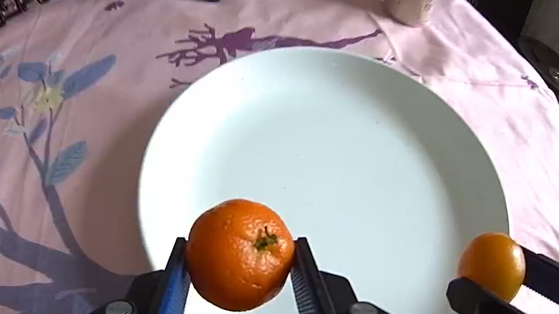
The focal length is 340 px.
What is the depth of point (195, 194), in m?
0.219
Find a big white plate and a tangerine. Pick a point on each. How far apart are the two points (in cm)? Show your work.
Big white plate: at (351, 140), depth ~ 25.7 cm
Tangerine: at (239, 254), depth ~ 10.2 cm
Offset in the image plane ~ 9.7 cm
Depth offset = 25.7 - 10.2 = 15.5 cm
Distance = sqrt(offset in the image plane**2 + depth offset**2) = sqrt(9.7**2 + 15.5**2) = 18.3 cm
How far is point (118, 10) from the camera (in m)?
0.372
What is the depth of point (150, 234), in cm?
17.8
